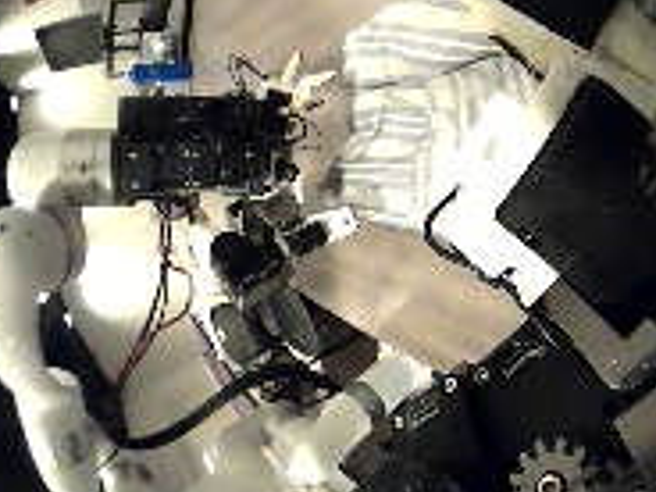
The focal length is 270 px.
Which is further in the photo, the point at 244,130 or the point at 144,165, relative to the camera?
the point at 244,130

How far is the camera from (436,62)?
0.657 ft

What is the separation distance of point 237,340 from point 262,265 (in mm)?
1646

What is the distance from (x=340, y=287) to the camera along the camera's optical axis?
1.621 ft

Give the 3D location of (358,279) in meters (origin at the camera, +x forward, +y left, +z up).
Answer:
(0.446, -0.050, -0.057)

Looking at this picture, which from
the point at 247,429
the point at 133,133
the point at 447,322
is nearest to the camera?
the point at 133,133

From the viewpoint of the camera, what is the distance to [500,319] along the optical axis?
0.266m

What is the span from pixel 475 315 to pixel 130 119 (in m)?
0.391

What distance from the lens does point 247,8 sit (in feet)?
1.504

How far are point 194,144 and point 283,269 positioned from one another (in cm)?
13.4

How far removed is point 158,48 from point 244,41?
59.4 cm

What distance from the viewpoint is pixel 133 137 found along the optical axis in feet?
0.544

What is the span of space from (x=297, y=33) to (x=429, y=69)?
0.282 meters

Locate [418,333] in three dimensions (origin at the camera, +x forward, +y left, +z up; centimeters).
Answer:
(37.6, -13.3, -13.2)

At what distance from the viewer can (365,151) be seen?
0.303m

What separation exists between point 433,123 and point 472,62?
0.226ft

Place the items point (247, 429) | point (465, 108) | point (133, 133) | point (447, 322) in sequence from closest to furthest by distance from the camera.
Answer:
point (133, 133) → point (465, 108) → point (447, 322) → point (247, 429)

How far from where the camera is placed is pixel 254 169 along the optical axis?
218 millimetres

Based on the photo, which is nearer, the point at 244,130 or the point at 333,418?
the point at 244,130

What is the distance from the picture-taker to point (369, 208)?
32.7cm

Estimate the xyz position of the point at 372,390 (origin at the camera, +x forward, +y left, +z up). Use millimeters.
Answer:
(466, -78, -272)

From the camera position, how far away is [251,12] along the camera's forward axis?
452mm

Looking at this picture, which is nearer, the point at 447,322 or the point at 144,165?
the point at 144,165
